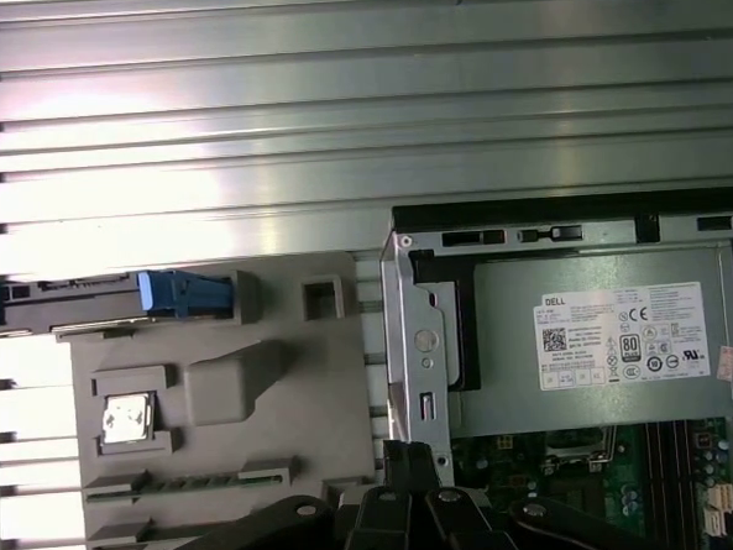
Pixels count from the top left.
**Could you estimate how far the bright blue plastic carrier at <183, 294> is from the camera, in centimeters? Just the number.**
24.4

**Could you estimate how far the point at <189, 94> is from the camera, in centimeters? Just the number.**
38.5

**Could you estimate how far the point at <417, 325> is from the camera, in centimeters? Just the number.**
20.1

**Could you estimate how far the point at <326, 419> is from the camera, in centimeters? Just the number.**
36.5

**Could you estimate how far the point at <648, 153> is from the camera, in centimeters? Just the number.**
38.2

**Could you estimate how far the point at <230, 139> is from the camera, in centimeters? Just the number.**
38.3

